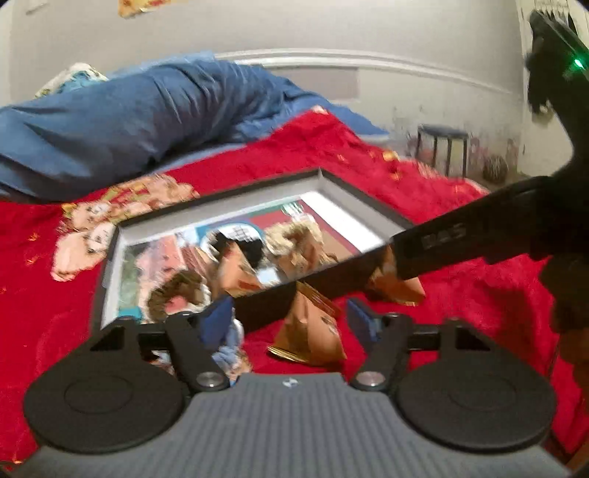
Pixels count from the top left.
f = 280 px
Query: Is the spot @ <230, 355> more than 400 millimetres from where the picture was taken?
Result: no
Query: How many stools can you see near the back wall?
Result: I can see one stool near the back wall.
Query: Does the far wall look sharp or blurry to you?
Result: Slightly blurry
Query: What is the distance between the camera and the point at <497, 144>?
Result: The camera's distance to the point at <497, 144> comes out to 1807 millimetres.
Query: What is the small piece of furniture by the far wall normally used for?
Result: It is normally used for sitting on.
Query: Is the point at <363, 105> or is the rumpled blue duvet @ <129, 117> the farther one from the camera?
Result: Measured from the camera, the farther of the point at <363, 105> and the rumpled blue duvet @ <129, 117> is the point at <363, 105>.
